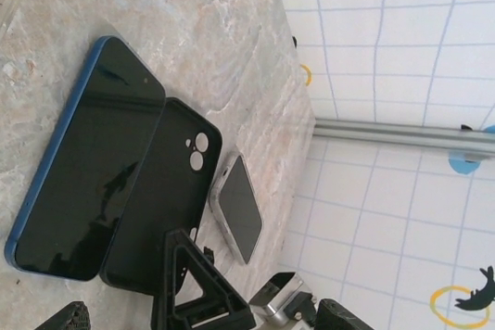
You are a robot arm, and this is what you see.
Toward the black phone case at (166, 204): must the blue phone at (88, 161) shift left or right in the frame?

Right

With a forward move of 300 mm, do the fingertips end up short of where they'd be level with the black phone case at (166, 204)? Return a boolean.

False

